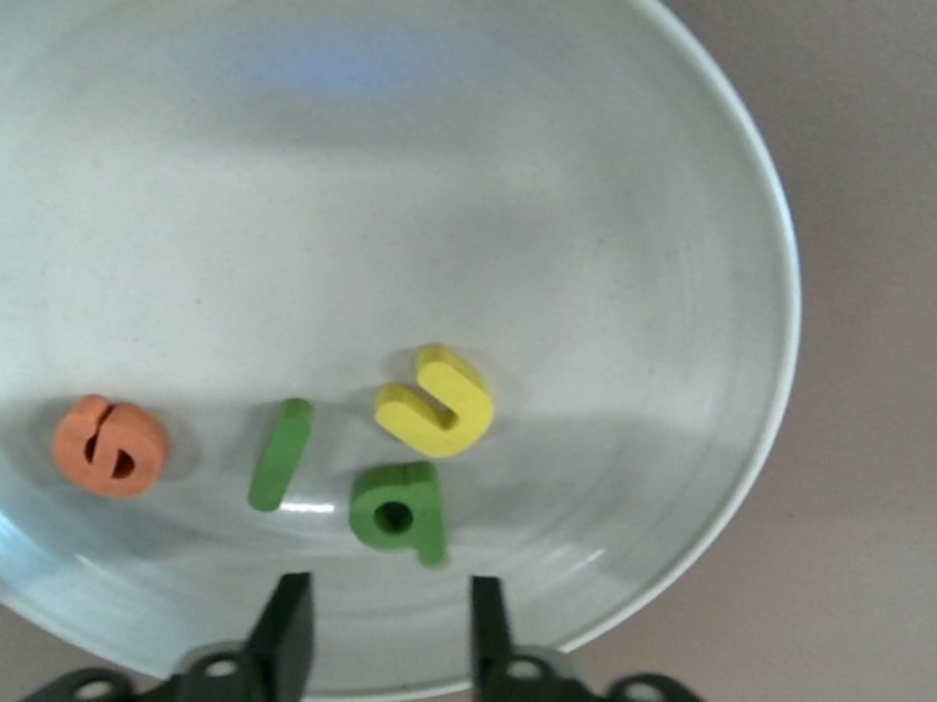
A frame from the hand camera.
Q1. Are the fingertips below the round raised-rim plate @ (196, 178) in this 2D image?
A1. Yes

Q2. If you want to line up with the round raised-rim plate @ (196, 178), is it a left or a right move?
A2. Left

